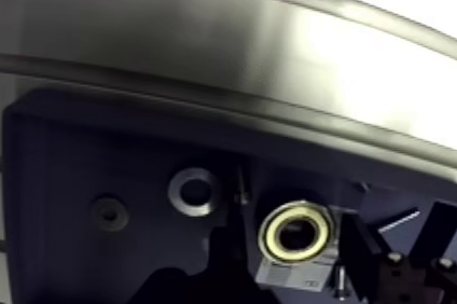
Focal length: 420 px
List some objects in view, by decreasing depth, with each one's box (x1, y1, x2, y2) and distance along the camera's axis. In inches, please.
- silver metal ring: [91, 196, 129, 232]; 7.2 in
- yellow ring bearing: [259, 201, 333, 264]; 7.0 in
- metal bolt: [236, 167, 251, 206]; 6.8 in
- silver metal ring: [168, 167, 221, 217]; 6.7 in

